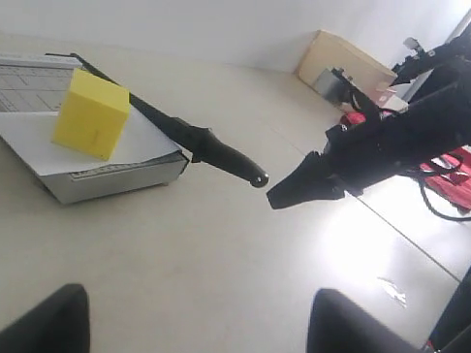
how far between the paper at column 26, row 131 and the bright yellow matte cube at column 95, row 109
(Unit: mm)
75 mm
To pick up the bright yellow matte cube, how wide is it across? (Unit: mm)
61 mm
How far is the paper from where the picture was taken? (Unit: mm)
466 mm
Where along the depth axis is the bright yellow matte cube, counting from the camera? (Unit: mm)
453 mm
